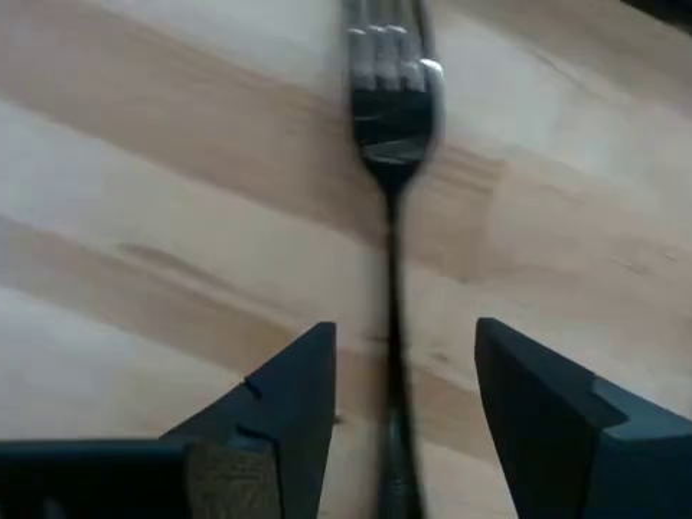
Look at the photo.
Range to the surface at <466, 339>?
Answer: 13.4 cm
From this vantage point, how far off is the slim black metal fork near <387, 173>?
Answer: 13.1 cm
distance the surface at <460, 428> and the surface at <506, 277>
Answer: 4.6 cm
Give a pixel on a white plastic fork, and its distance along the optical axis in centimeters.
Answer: I don't see a white plastic fork.
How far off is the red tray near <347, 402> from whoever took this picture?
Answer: I'd need a view that shows the red tray, and this one doesn't.
